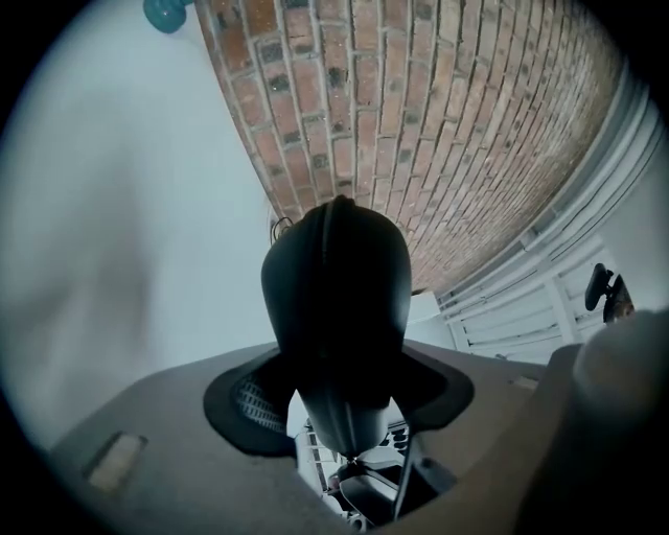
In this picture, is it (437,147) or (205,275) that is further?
(437,147)

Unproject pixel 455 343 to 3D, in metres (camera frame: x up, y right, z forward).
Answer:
(-1.452, 2.038, 2.183)

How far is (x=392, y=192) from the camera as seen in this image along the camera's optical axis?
489 mm

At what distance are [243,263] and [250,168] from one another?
9.42 inches

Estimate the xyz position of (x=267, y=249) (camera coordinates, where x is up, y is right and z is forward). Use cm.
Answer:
(2.8, -18.0, 37.9)

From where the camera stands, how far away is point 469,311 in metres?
1.681

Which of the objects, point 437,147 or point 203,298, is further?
point 437,147

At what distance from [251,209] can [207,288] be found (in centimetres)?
21.6

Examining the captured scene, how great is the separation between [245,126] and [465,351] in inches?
140.53

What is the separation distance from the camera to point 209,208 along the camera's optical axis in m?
0.186

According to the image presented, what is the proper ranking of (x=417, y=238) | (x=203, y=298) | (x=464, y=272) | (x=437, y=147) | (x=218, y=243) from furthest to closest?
(x=464, y=272)
(x=417, y=238)
(x=437, y=147)
(x=218, y=243)
(x=203, y=298)

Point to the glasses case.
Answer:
(335,282)

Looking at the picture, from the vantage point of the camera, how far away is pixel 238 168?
26.9 cm

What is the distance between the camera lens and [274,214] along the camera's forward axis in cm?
46.1

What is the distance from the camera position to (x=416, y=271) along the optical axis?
1.155m

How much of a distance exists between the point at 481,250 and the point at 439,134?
121.3cm

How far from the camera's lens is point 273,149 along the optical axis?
1.036 feet

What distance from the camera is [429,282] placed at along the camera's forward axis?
59.67 inches
